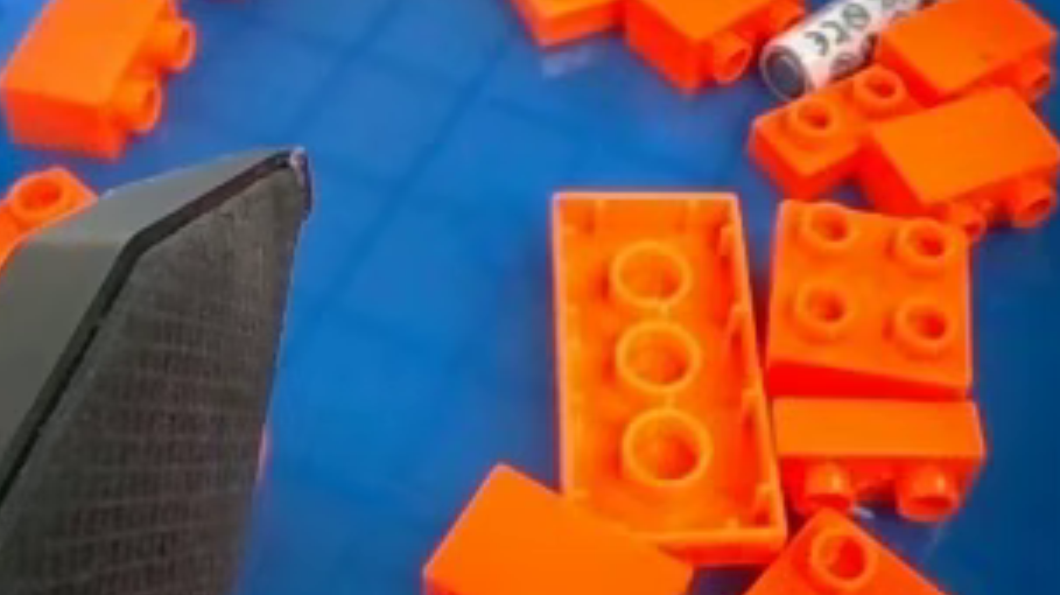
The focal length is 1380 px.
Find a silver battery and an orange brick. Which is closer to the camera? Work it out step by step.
Silver battery: at (834, 43), depth ≈ 25.2 cm
Orange brick: at (662, 393), depth ≈ 19.8 cm
Comparison: 19.8 < 25.2
Answer: orange brick
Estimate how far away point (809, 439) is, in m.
0.193
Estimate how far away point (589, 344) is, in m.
0.206
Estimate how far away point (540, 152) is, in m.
0.242
